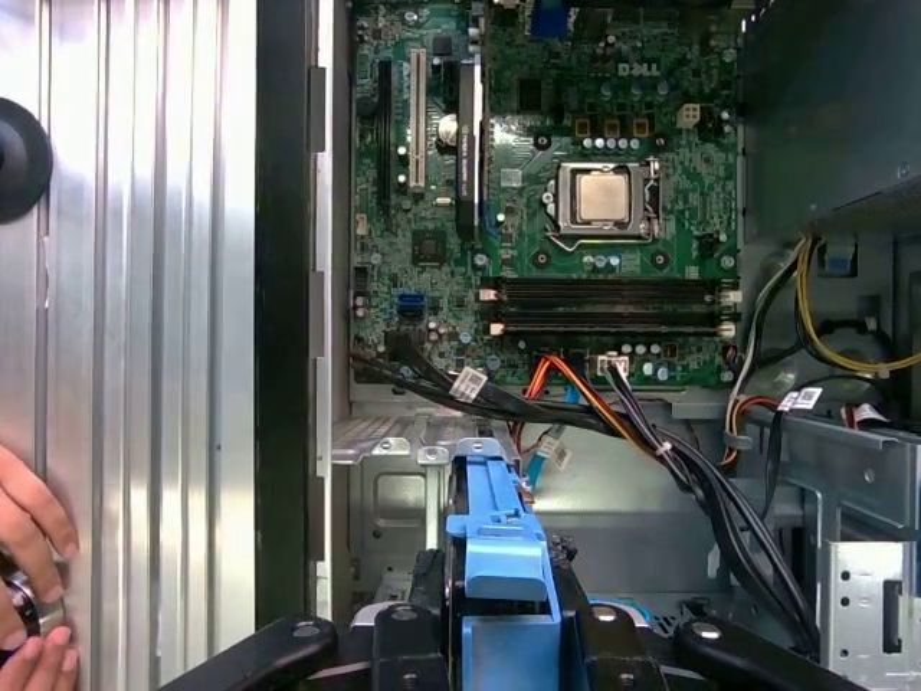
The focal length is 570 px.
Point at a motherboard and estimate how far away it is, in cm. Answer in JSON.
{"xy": [544, 157], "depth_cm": 36.1}
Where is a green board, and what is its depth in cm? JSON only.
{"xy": [622, 78], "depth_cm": 36.0}
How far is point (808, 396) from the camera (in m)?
0.287
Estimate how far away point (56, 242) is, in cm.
38.1
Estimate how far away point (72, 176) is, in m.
0.381
